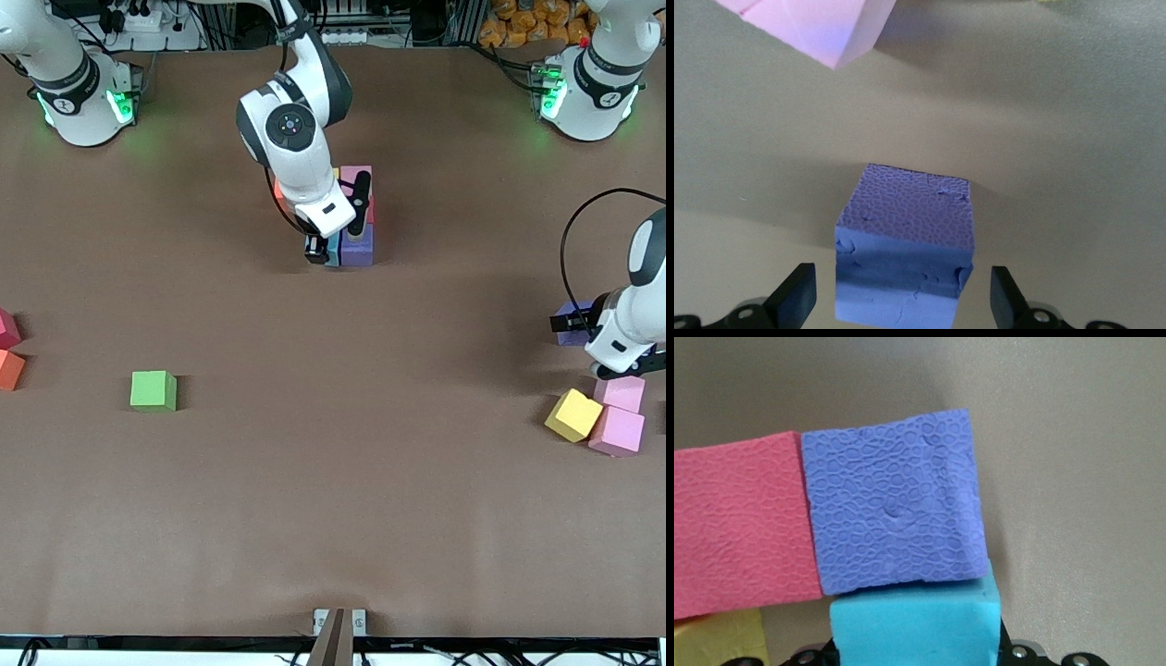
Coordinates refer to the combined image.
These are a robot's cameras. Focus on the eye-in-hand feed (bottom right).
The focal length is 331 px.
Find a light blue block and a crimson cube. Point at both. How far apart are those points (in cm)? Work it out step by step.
Light blue block: at (916, 640), depth ≈ 11.1 cm
Crimson cube: at (738, 526), depth ≈ 10.9 cm
Difference across the image ≈ 7.1 cm
Depth difference = 11.1 − 10.9 = 0.2 cm
Total distance = √(difference across the image² + depth difference²) = √(7.1² + 0.2²) = 7.1 cm
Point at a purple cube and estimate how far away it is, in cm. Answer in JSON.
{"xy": [896, 504], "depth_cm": 11.0}
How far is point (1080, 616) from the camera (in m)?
0.17
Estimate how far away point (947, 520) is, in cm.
11.0
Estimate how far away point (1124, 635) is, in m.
0.17
